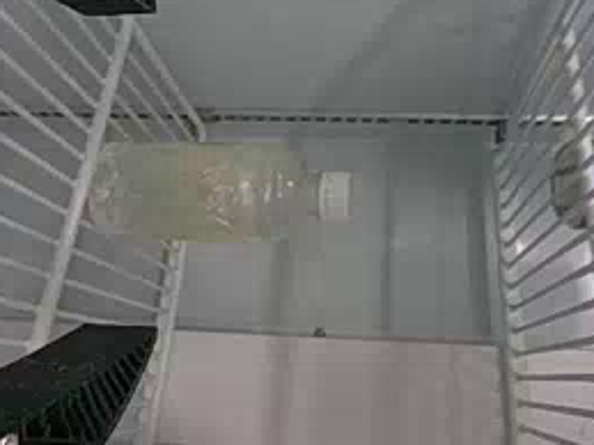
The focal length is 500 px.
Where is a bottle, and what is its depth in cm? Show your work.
Location: (182, 191)
Endpoints: (219, 145), (219, 241)
Size in pixels = 241 - 145 = 96 px
Actual size ≈ 5.6 cm
Distance from the camera = focal length × actual size / size in pixels = 500 × 5.6 / 96 = 29.2 cm
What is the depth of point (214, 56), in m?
0.382
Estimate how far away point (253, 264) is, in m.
0.450
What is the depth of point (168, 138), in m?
0.448
